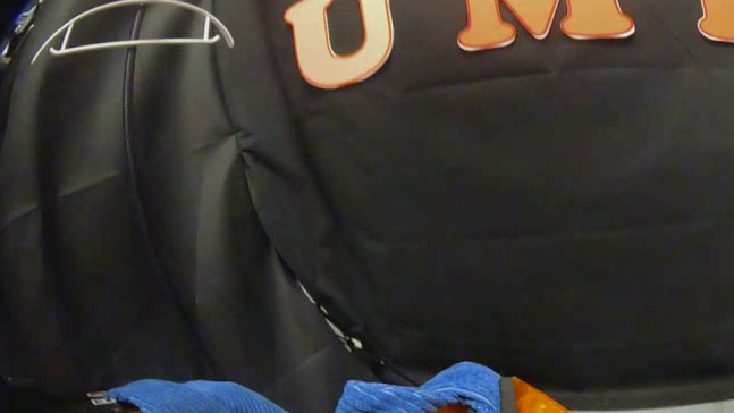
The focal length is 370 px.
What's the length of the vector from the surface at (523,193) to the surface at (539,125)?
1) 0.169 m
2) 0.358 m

1) 0.169 m

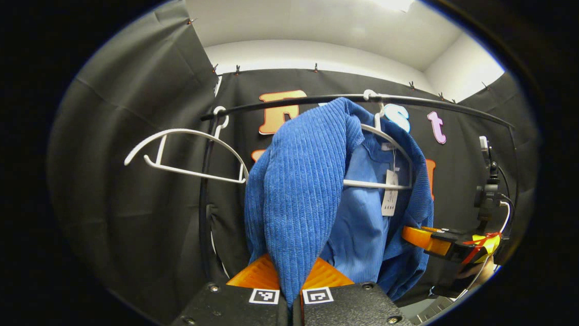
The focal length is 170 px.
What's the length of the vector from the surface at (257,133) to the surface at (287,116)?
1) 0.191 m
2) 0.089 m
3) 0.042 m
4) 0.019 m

1) 0.191 m

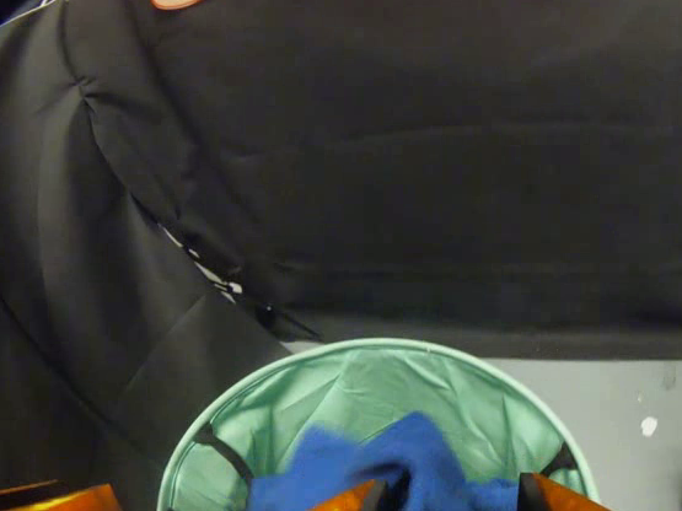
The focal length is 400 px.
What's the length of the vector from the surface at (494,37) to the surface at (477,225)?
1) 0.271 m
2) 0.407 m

2) 0.407 m

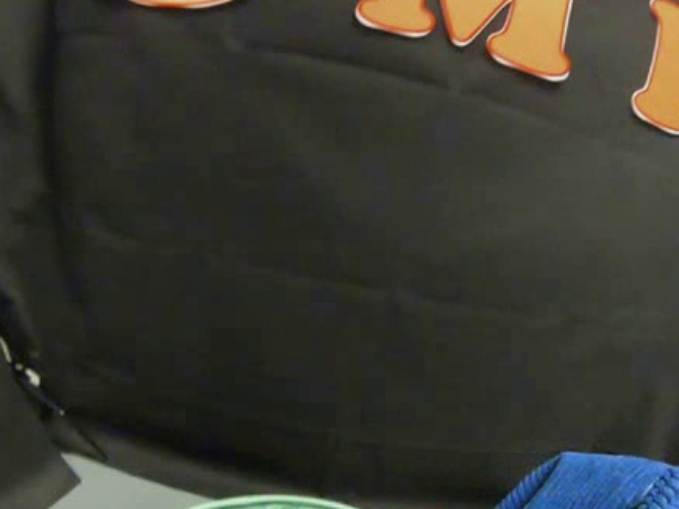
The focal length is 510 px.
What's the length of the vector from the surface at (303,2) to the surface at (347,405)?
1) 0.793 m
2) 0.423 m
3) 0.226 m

1) 0.793 m

